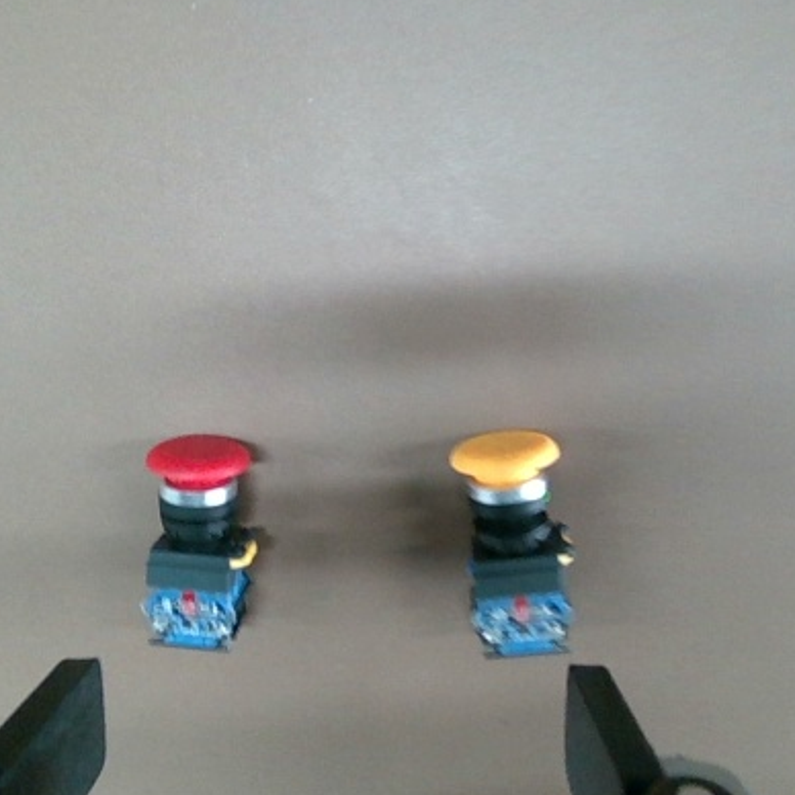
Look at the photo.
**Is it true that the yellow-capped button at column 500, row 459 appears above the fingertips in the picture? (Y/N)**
Y

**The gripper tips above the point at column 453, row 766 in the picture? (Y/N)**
Y

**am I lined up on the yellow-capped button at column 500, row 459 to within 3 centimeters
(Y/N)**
N

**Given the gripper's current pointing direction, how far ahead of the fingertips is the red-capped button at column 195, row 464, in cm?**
13.1 centimeters

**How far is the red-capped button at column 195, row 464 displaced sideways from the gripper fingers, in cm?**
left by 6.1 centimeters

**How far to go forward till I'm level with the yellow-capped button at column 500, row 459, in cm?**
12.4 centimeters

